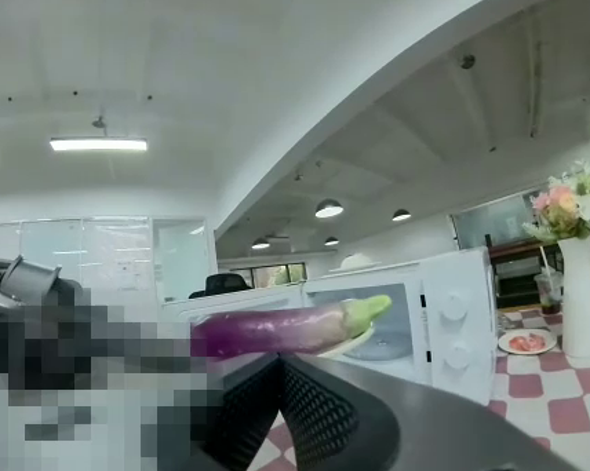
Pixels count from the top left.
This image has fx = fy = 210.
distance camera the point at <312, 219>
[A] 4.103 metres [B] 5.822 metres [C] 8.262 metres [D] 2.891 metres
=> B
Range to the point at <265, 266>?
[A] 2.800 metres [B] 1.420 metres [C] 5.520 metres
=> C
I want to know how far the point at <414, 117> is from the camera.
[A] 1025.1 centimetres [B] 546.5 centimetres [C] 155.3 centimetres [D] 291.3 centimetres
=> D
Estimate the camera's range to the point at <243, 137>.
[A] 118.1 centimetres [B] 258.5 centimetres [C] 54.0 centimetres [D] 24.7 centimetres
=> B
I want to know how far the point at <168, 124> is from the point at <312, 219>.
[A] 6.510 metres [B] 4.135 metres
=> B
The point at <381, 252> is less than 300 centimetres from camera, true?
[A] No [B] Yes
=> A
